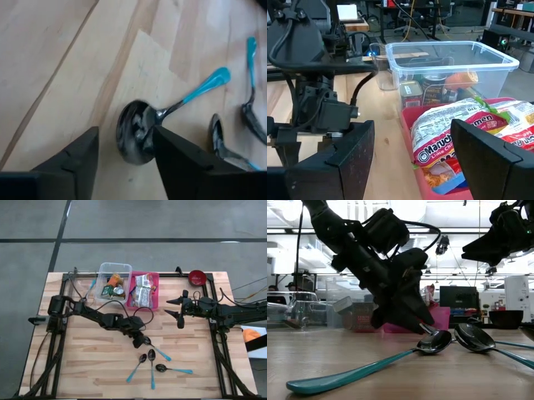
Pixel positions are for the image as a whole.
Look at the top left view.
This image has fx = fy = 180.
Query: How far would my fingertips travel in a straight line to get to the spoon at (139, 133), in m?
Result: 0.008 m
